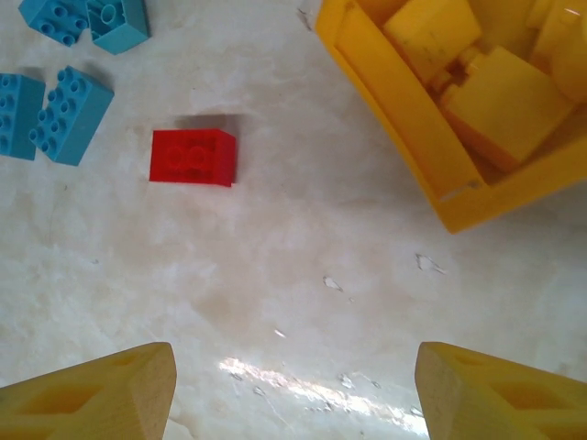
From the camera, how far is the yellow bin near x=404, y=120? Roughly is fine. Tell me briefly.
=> Roughly 16 cm.
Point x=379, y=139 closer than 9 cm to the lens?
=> no
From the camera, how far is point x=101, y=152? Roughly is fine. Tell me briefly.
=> About 27 cm.
